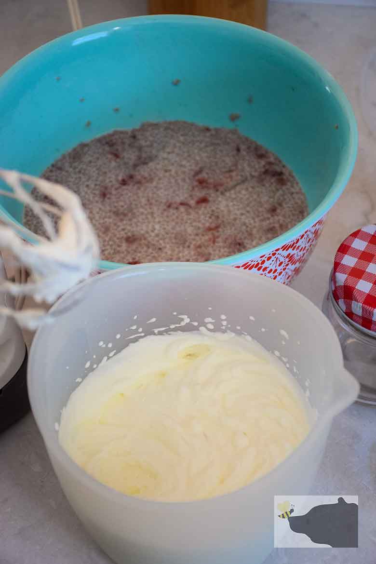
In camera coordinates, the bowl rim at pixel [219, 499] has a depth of 46 centimetres.
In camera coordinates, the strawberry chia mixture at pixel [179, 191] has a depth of 74 centimetres.
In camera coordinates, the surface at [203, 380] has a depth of 57 centimetres.
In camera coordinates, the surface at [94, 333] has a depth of 56 centimetres.
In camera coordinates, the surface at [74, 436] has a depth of 54 centimetres.
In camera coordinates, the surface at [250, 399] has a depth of 56 centimetres.
